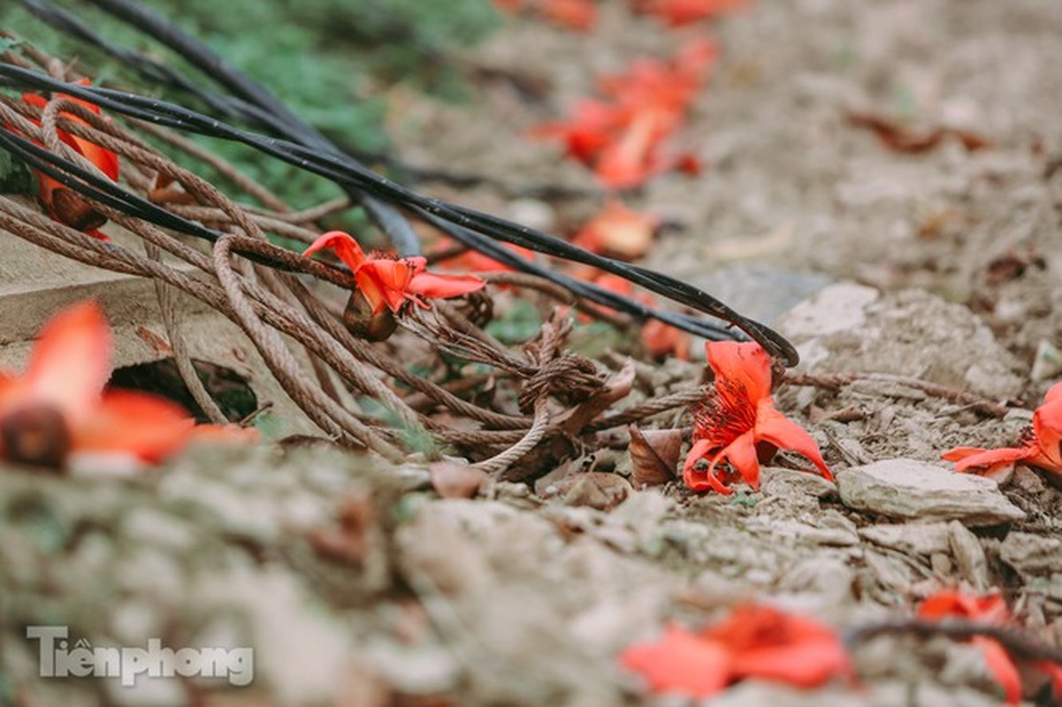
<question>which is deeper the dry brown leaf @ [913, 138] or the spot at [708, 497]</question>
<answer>The dry brown leaf @ [913, 138], by depth.</answer>
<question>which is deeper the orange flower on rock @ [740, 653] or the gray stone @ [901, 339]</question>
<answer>The gray stone, by depth.</answer>
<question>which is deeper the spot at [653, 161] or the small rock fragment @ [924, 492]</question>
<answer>The spot at [653, 161], by depth.</answer>
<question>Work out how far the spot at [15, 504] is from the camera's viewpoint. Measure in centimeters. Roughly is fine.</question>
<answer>Close to 69 centimeters.</answer>
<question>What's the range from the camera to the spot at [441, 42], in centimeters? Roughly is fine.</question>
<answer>Roughly 198 centimeters.</answer>
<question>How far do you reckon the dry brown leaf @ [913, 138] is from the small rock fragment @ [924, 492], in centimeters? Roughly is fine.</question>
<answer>Best guess: 81 centimeters.</answer>
